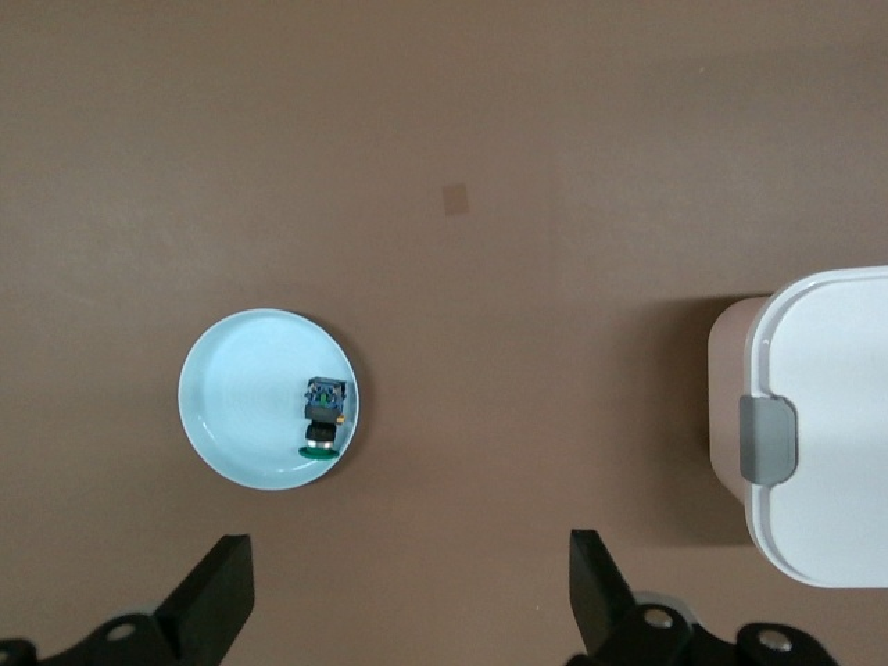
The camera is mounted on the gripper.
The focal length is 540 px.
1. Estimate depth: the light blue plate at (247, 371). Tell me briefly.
Maybe 0.552 m.
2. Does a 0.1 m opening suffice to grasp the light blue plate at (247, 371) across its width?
No.
